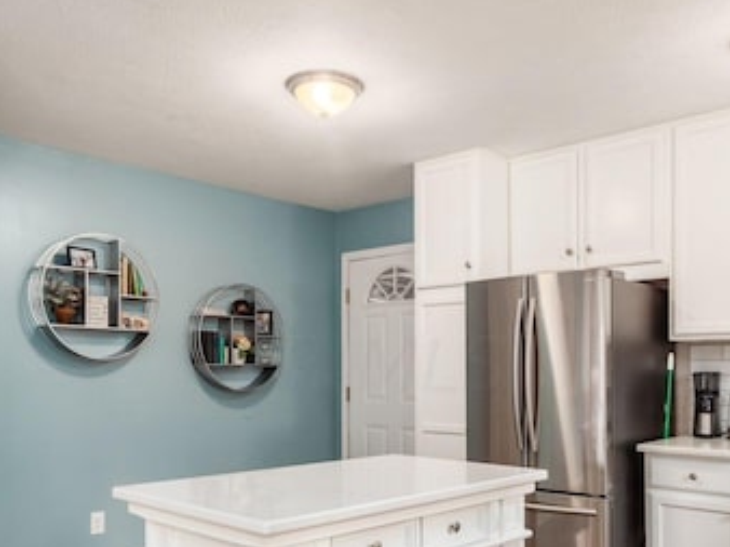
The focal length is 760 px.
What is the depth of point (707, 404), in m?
3.605
